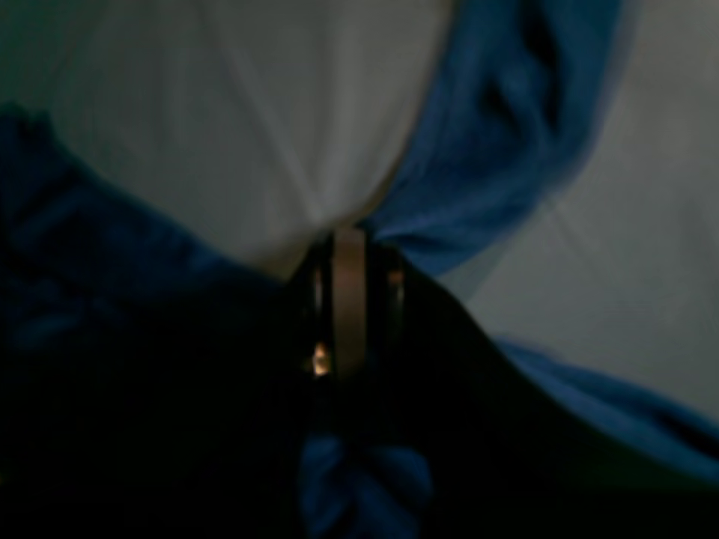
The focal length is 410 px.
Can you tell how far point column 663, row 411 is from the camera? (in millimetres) It's 185 millimetres away.
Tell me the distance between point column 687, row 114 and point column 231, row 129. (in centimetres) My estimate is 26.9 centimetres.
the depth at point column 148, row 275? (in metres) The depth is 0.250 metres.
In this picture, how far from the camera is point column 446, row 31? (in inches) About 10.2 inches.
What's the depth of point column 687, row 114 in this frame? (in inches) Its depth is about 8.3 inches.
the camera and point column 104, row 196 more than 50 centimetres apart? No
